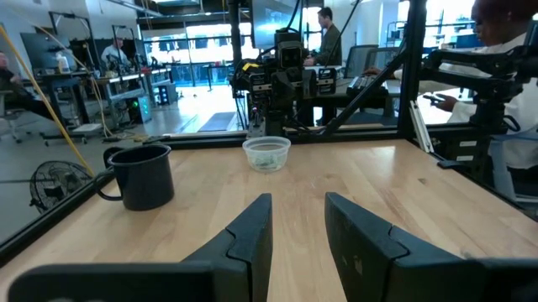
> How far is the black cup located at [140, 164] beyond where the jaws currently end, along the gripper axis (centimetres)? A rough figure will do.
31 centimetres.
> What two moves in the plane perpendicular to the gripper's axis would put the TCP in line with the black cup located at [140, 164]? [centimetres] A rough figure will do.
Left by 22 centimetres, then down by 11 centimetres.
